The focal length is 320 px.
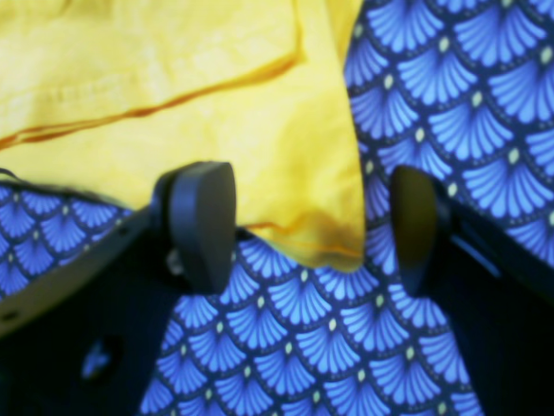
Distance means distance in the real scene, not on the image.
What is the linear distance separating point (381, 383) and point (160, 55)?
0.20m

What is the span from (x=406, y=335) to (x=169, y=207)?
0.13 metres

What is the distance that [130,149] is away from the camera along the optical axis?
0.18 m

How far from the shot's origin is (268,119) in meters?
0.15

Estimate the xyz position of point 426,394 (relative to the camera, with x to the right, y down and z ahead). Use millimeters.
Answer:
(72, 90, 145)

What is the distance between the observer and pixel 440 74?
0.426ft

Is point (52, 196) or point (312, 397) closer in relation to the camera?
point (312, 397)

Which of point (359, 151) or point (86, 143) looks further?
point (86, 143)

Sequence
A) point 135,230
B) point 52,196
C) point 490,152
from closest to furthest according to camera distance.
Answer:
point 135,230 < point 490,152 < point 52,196

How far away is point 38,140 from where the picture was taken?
197 mm

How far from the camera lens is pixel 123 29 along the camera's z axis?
178mm

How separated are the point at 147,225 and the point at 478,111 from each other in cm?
13.3

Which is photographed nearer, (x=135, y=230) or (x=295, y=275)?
(x=135, y=230)

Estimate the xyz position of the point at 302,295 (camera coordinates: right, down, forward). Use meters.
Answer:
(0.013, 0.045, 0.161)

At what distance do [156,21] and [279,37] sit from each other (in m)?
0.07

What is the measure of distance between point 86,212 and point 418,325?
19.4 cm

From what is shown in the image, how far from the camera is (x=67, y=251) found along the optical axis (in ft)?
0.68

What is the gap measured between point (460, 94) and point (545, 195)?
0.179ft

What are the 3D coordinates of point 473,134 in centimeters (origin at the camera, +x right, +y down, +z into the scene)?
(8.4, -3.2, 12.7)

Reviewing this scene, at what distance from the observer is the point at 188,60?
0.17 m

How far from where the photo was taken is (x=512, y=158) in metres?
0.12

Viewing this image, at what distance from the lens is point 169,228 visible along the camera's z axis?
78 mm

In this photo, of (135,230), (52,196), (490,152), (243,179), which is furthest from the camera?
(52,196)
